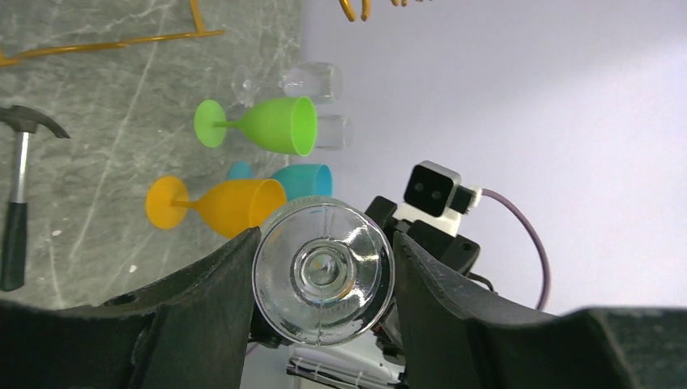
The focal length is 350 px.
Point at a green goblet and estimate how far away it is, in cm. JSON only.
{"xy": [278, 123], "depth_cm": 46.9}
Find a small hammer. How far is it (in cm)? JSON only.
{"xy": [22, 117], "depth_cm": 30.7}
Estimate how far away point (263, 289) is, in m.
0.13
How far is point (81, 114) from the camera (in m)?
0.37
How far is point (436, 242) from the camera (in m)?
0.29
